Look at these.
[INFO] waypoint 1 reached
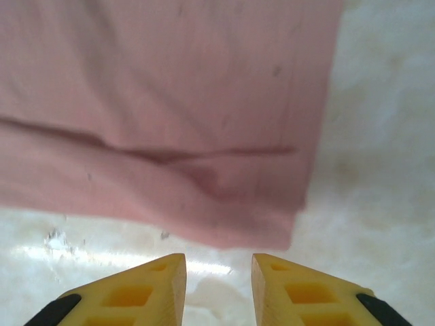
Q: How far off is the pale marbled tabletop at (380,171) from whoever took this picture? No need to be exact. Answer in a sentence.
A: The pale marbled tabletop at (380,171) has a depth from the camera of 189 millimeters.
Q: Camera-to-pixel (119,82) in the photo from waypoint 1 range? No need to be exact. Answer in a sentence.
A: Measured from the camera, pixel (119,82) in the photo from waypoint 1 is 171 millimeters away.
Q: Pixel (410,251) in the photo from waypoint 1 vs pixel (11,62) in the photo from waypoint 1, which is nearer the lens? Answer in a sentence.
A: The nearer to the camera, of pixel (410,251) in the photo from waypoint 1 and pixel (11,62) in the photo from waypoint 1, is pixel (11,62) in the photo from waypoint 1.
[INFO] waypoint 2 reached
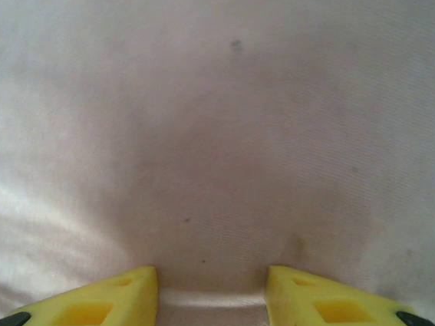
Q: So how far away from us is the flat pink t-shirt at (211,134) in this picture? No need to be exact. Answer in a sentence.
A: Looking through the camera, the flat pink t-shirt at (211,134) is about 84 millimeters away.
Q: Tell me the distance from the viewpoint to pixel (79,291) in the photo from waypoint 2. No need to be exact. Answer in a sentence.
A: The estimated depth of pixel (79,291) in the photo from waypoint 2 from the camera is 72 millimeters.
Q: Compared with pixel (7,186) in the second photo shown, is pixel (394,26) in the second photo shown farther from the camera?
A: No.
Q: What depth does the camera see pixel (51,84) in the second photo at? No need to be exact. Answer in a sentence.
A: From the lens, pixel (51,84) in the second photo is about 85 millimeters away.
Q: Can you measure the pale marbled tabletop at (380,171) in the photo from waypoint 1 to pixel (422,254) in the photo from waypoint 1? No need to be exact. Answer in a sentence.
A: The actual distance between the pale marbled tabletop at (380,171) in the photo from waypoint 1 and pixel (422,254) in the photo from waypoint 1 is close to 72 millimeters.
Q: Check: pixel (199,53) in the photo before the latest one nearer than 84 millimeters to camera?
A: No.
